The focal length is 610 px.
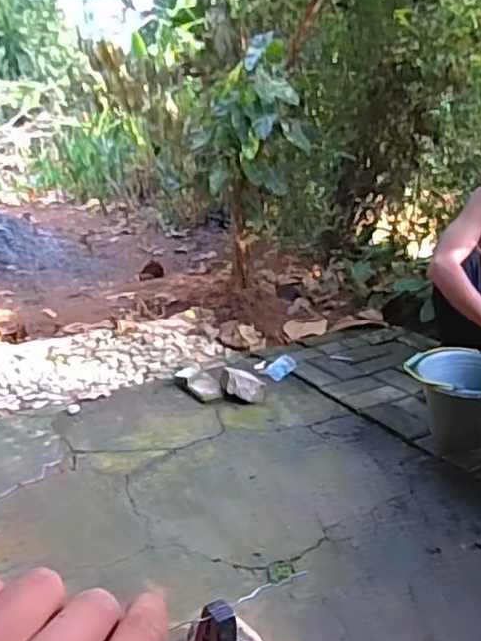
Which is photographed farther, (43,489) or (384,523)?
(43,489)

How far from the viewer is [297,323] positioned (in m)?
2.618

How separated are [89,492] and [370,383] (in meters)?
0.978

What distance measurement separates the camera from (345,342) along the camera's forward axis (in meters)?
2.382

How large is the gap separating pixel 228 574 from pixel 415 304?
1.669 m

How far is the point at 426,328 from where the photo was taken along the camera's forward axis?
93.99 inches

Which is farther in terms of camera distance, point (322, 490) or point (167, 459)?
point (167, 459)

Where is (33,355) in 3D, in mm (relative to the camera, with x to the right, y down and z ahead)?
(-711, 138, 2258)

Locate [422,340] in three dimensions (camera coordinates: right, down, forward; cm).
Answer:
(71.6, 8.4, 234.9)

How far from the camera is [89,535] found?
4.095 feet

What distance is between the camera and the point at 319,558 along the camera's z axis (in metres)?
1.148

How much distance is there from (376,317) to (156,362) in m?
0.955

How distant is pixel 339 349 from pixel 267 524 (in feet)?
3.697

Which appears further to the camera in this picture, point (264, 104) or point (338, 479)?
point (264, 104)

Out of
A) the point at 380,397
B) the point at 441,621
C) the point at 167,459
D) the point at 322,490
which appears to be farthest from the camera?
the point at 380,397

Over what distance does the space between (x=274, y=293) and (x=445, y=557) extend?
6.074ft

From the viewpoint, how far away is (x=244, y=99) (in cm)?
263.1

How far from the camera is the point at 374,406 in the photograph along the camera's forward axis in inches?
72.20

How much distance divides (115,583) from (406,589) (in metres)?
0.541

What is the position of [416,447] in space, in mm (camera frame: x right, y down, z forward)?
(477, 346, 1592)

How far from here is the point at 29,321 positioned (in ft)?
8.962

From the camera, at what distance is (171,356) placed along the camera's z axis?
2.260 metres

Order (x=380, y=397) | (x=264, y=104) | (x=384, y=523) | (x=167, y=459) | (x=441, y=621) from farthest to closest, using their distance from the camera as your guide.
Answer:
1. (x=264, y=104)
2. (x=380, y=397)
3. (x=167, y=459)
4. (x=384, y=523)
5. (x=441, y=621)
